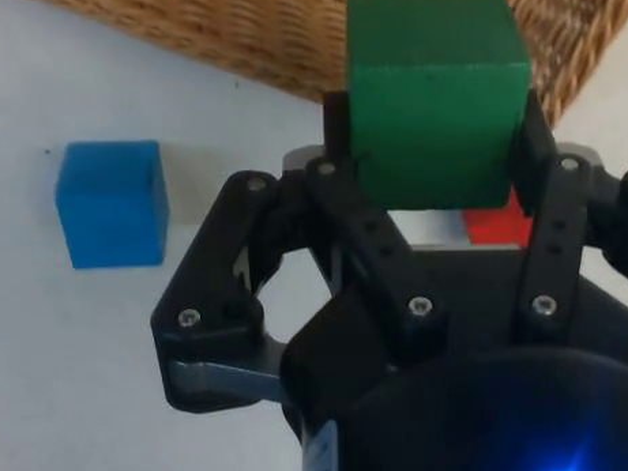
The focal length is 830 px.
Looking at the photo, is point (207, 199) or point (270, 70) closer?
point (270, 70)

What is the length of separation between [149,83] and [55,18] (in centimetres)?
5.6

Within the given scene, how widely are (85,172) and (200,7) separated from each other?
0.123 m

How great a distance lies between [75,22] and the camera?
1.373 feet

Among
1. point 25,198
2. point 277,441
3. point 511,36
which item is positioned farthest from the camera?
point 277,441

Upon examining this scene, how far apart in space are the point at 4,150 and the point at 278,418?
280 millimetres

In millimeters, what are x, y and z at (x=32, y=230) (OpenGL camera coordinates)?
(-169, 3, -498)

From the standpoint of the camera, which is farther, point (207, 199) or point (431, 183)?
point (207, 199)

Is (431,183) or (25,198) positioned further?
(25,198)

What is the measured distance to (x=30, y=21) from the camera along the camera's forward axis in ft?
1.368

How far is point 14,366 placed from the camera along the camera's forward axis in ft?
1.871

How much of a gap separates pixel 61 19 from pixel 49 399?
291 mm

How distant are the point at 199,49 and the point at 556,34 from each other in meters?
0.164

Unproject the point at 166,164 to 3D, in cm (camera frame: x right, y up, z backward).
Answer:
(-8.4, 4.1, -47.3)

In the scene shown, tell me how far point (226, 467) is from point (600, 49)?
1.412ft

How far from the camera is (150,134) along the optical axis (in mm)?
460

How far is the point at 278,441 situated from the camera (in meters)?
0.634

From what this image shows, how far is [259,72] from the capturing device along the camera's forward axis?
1.198ft

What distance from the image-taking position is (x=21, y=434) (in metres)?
0.616

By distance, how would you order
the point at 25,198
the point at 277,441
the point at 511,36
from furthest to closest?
the point at 277,441 > the point at 25,198 > the point at 511,36

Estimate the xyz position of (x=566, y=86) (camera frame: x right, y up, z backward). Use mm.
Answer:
(115, 68, -381)

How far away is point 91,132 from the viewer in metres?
0.459

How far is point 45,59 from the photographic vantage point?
0.430m
